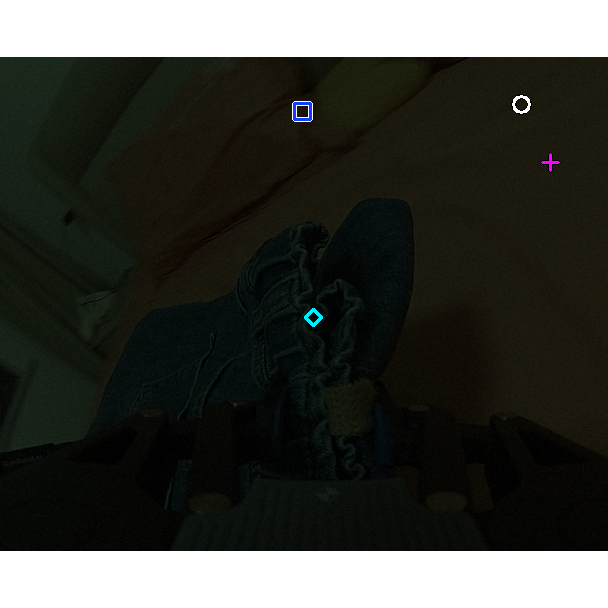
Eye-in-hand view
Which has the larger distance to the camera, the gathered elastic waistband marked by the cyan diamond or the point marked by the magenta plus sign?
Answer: The point marked by the magenta plus sign.
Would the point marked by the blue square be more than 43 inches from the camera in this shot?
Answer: No.
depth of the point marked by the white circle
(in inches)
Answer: 15.6 inches.
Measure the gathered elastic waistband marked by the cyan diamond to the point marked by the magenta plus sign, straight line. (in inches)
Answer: 13.5 inches.
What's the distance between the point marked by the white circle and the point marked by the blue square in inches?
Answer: 17.3 inches.
